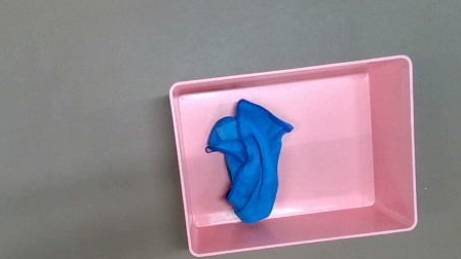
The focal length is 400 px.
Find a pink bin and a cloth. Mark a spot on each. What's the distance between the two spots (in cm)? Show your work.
Pink bin: at (398, 145), depth ≈ 56.0 cm
Cloth: at (252, 165), depth ≈ 60.2 cm
Difference in the image plane ≈ 20.3 cm
Depth difference = 60.2 - 56.0 = 4.2 cm
Distance = sqrt(difference in the image plane^2 + depth difference^2) = sqrt(20.3^2 + 4.2^2) = 20.7 cm
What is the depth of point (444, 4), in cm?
59.2
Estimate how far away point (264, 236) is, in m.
0.589
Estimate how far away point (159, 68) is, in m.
0.608
